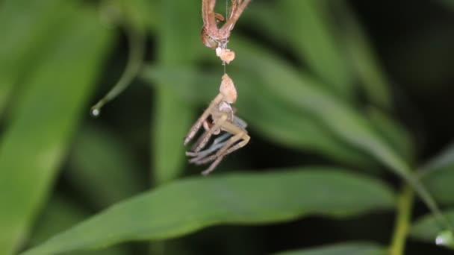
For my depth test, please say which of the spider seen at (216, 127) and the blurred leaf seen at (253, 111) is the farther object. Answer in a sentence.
Measured from the camera, the farther of the spider seen at (216, 127) and the blurred leaf seen at (253, 111) is the blurred leaf.
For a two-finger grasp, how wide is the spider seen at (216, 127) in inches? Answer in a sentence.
Measured across, the spider seen at (216, 127) comes to 0.3 inches.
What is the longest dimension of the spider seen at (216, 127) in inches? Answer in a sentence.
Along its longest axis, the spider seen at (216, 127) measures 0.6 inches.
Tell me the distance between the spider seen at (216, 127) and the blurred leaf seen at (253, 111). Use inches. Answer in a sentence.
Going straight from the spider seen at (216, 127) to the blurred leaf seen at (253, 111) covers 1.9 inches.
